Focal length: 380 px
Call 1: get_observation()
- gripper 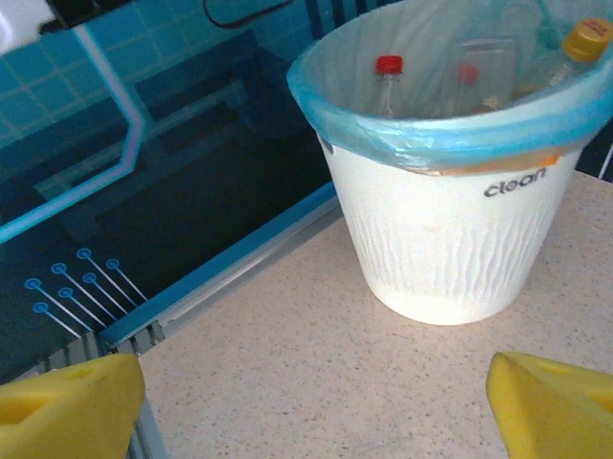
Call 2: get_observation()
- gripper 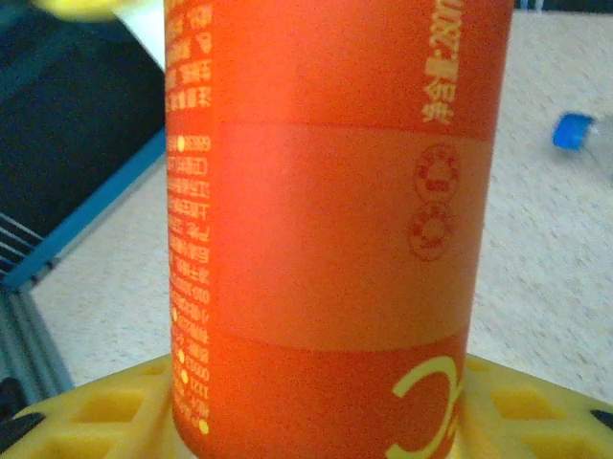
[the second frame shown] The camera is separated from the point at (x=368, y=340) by 0.050 metres.
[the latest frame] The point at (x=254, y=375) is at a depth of 0.052 metres.
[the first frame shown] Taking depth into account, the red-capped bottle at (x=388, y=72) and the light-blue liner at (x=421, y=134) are 0.237 metres apart.
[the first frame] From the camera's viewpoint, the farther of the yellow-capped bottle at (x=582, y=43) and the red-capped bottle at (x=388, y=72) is the red-capped bottle.
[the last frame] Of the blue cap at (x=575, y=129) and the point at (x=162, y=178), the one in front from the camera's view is the blue cap at (x=575, y=129).
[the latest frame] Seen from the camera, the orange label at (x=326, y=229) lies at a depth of 0.047 metres.
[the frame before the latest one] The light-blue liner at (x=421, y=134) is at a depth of 0.250 metres.
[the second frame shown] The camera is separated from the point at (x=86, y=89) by 0.555 metres.
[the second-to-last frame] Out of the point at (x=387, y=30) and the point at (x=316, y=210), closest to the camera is the point at (x=387, y=30).
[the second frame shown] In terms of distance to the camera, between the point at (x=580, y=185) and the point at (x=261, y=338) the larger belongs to the point at (x=580, y=185).
